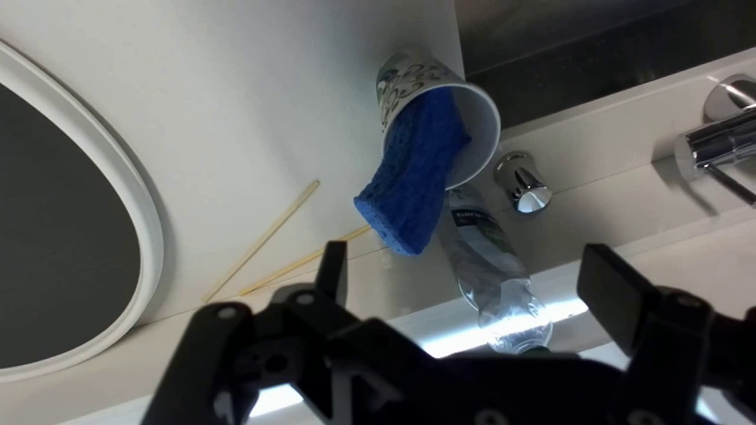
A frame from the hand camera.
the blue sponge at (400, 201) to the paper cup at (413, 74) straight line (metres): 0.10
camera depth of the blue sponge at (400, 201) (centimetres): 28
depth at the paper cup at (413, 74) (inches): 12
